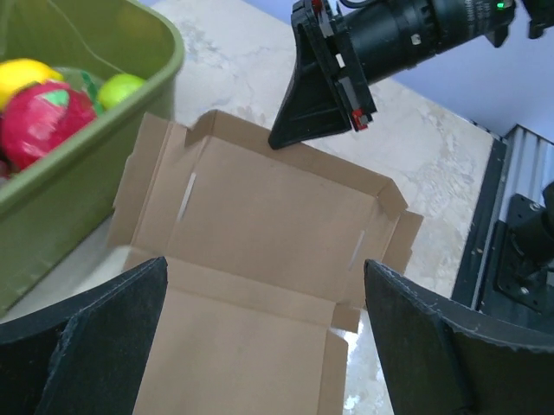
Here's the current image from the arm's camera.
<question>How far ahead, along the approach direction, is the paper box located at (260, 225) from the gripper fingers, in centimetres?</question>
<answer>14.1 cm.</answer>
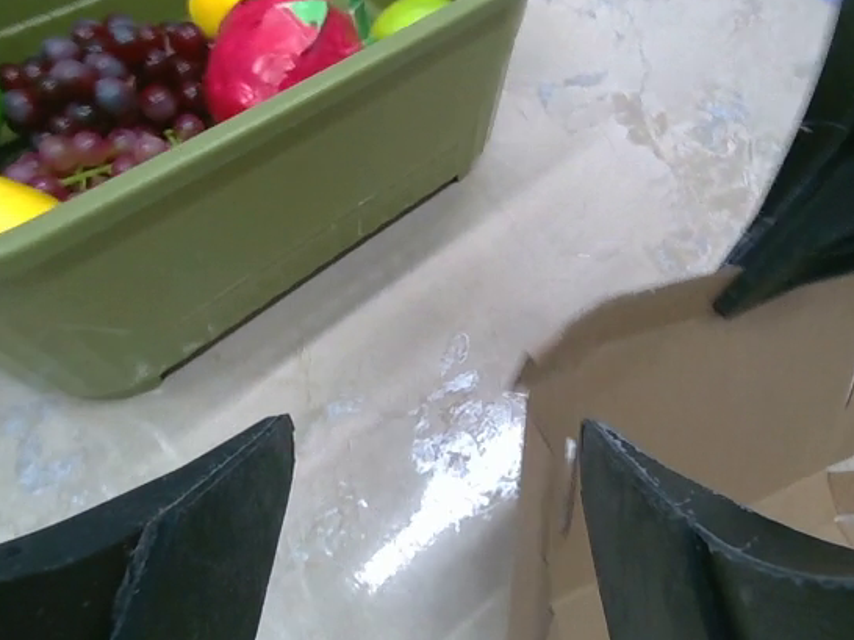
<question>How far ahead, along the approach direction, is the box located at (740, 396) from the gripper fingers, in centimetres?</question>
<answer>7.8 cm.</answer>
